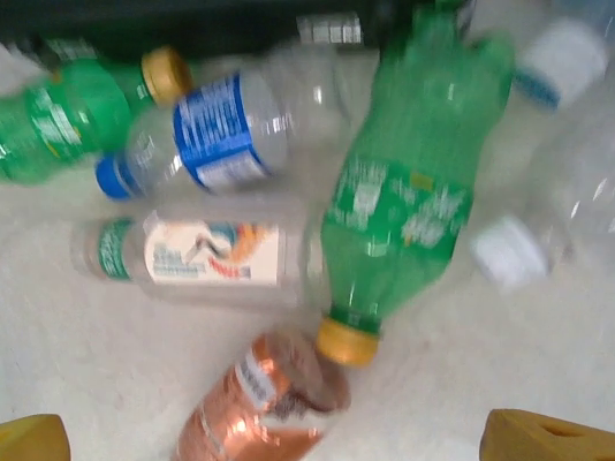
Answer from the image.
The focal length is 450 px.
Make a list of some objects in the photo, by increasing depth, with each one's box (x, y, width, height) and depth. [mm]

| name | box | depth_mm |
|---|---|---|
| green plastic bottle | [318, 9, 197, 356] | 188 |
| clear plastic bottle | [71, 195, 256, 114] | 214 |
| clear plastic bottle | [97, 45, 253, 154] | 224 |

